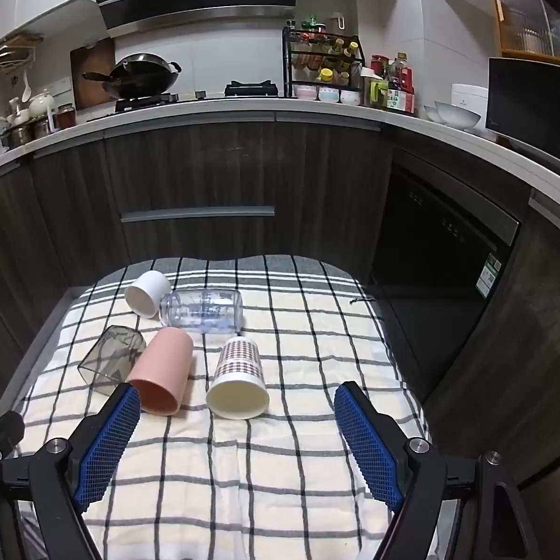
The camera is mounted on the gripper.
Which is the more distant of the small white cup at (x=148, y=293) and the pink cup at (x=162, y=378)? the small white cup
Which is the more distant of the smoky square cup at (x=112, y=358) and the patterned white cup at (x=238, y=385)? the smoky square cup
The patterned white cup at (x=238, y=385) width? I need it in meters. 0.063 m
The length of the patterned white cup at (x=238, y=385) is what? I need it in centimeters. 10.2 cm
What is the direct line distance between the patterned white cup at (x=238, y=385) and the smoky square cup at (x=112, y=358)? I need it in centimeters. 19.0 cm
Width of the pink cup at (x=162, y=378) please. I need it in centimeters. 7.0 cm
